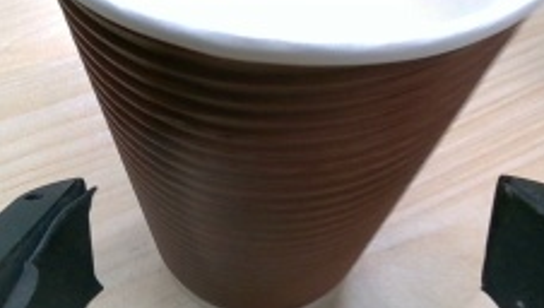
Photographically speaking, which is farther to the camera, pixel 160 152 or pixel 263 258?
pixel 263 258

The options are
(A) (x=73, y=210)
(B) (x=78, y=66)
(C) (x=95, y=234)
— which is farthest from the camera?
(B) (x=78, y=66)

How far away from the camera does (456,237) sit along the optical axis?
18.1cm

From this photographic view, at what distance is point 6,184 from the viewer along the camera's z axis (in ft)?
0.58

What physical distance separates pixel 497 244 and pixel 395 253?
7.9 centimetres

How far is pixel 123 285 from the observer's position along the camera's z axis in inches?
6.21

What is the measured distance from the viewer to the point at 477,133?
21.4 cm

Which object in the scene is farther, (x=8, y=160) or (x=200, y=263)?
(x=8, y=160)

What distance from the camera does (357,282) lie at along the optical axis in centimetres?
16.6

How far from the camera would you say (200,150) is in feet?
0.29

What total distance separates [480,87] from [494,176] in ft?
0.16

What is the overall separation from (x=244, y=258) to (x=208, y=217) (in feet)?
0.06

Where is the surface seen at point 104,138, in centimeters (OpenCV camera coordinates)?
(-6.4, -0.6, 19.6)

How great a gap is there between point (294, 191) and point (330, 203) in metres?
0.01

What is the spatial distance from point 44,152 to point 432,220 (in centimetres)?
14.2

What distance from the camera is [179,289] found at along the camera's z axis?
158mm

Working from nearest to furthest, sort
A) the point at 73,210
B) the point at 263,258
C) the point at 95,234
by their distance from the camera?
the point at 73,210 → the point at 263,258 → the point at 95,234

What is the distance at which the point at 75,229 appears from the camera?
0.09 m

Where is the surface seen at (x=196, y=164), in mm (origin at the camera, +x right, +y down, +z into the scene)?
(-14, 2, 94)

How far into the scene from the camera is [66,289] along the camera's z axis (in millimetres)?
84

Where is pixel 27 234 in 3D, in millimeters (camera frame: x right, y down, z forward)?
(-36, 12, 74)

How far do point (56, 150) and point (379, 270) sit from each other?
0.12 metres
